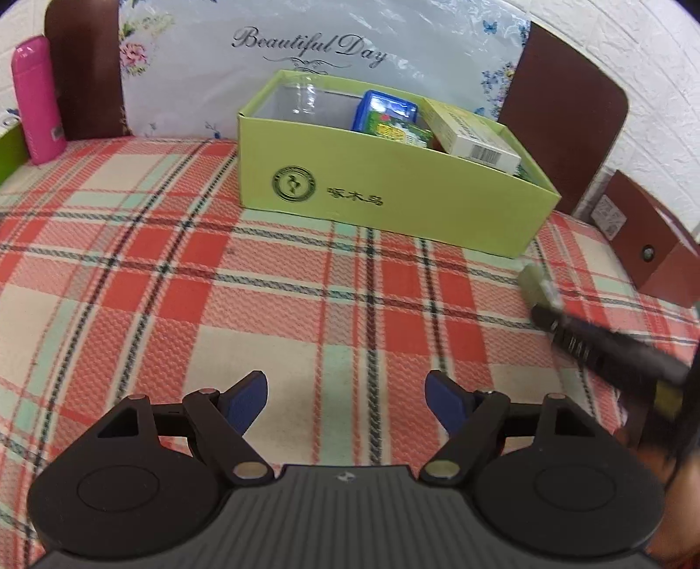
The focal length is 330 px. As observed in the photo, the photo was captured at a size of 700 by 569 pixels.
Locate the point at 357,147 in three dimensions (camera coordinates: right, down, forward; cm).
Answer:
(0.8, -10.8, 21.8)

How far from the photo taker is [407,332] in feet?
0.730

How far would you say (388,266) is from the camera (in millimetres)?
258

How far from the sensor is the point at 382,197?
0.254 m

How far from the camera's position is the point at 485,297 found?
0.261m

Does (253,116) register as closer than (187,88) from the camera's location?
Yes

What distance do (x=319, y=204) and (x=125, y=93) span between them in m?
0.323

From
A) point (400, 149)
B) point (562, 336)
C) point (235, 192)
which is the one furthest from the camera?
point (235, 192)

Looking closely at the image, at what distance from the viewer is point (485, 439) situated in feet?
0.230

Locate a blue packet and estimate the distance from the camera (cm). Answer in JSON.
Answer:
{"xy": [378, 101], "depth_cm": 28.1}

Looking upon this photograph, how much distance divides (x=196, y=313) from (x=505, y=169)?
0.266 meters

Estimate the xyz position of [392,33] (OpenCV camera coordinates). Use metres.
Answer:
(0.051, -0.282, 0.262)

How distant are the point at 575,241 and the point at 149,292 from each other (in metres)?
0.486

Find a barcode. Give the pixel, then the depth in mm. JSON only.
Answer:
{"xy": [485, 155], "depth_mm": 230}

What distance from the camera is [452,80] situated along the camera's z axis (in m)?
0.301

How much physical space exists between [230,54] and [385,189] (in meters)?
0.249

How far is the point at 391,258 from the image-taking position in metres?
0.264

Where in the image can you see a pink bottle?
[37, 98]

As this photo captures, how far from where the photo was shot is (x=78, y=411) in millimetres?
137

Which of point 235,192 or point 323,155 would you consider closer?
point 323,155
